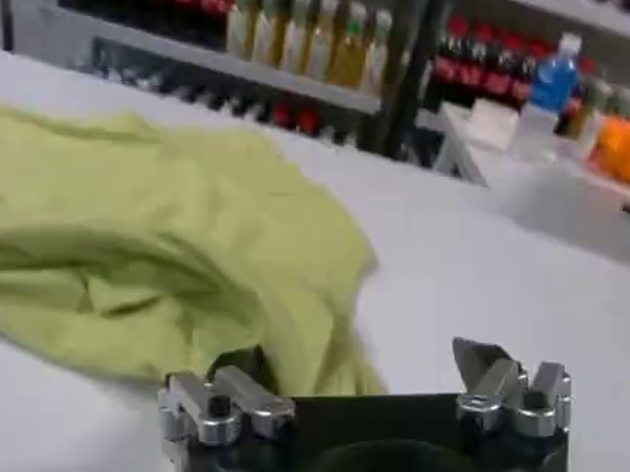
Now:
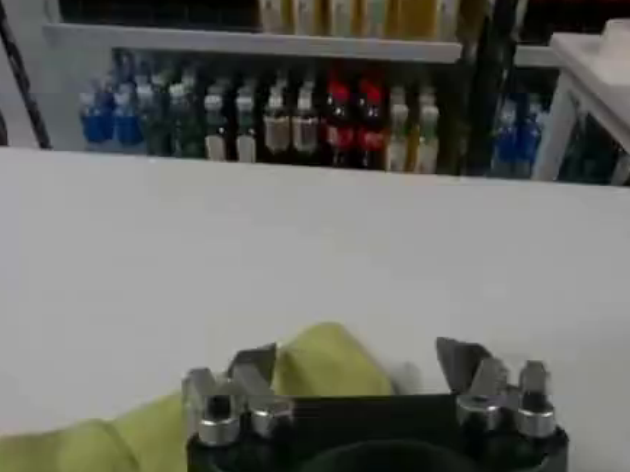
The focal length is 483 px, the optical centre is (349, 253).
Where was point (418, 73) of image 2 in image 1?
[347, 117]
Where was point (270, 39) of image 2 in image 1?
[230, 61]
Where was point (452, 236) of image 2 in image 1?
[296, 160]
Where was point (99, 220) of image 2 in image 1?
[73, 101]
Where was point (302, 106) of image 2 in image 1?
[249, 119]
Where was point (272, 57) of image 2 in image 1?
[229, 76]
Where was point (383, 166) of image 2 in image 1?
hidden
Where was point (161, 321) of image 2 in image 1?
[104, 145]
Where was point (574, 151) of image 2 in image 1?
hidden
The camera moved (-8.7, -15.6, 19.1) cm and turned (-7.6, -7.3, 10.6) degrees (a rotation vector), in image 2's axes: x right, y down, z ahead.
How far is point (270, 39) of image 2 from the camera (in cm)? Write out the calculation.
Match in image 1: (230, 61)
Lens distortion: small
Corrected for the turn = (230, 61) rotated by (7.6, 7.3, -10.6) degrees = (248, 10)
Parallax in y = 10 - 39 = -29 px
Pixels from centre = 10 - 253 = -243 px
Depth = (focal length * move down - pixels from centre * move ahead) / parallax = (483 * (-15.6) - (-243) * 19.1) / (-29) = (-7534.8 - (-4641.3)) / (-29) = -2893.5 / (-29) = 99.8 cm
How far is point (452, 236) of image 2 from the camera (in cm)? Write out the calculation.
Match in image 1: (296, 160)
Lens distortion: small
Corrected for the turn = (296, 160) rotated by (7.6, 7.3, -10.6) degrees = (334, 99)
Parallax in y = 99 - 236 = -137 px
Pixels from centre = 99 - 253 = -154 px
Depth = (focal length * move down - pixels from centre * move ahead) / parallax = (483 * (-15.6) - (-154) * 19.1) / (-137) = (-7534.8 - (-2941.4)) / (-137) = -4593.4 / (-137) = 33.5 cm
